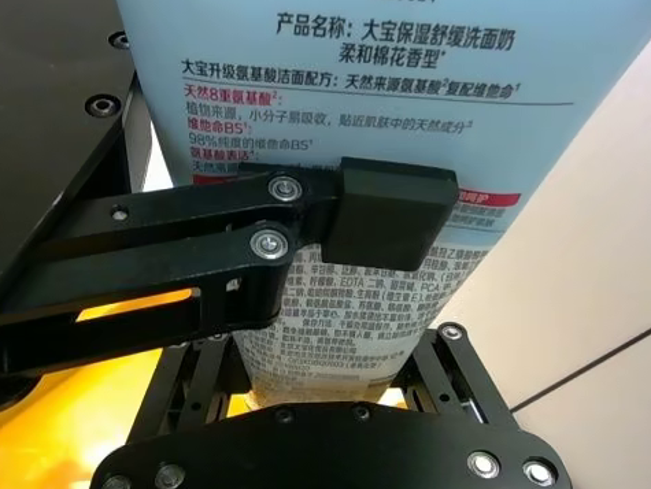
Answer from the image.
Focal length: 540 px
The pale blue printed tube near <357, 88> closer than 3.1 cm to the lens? no
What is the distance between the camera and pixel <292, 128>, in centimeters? 8.2 cm
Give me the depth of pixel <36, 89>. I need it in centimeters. 8.6 cm
